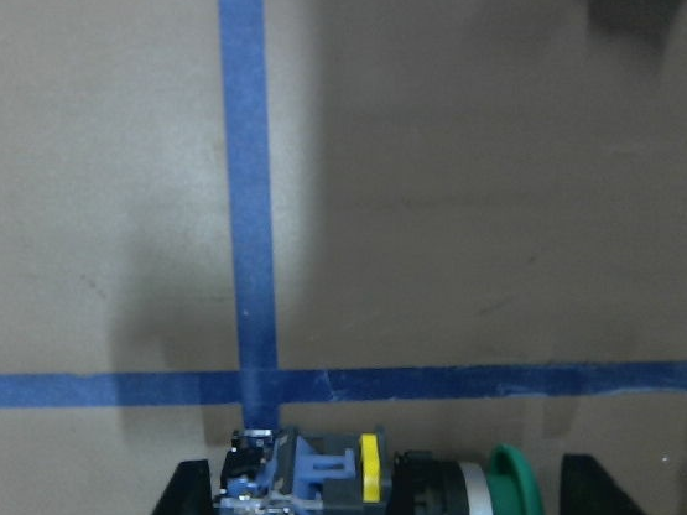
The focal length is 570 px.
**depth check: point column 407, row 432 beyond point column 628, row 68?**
yes

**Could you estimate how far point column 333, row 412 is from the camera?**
15.6 cm

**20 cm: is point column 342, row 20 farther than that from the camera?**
no

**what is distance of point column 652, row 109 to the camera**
14.0 cm

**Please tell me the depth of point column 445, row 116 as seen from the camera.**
13.7 cm

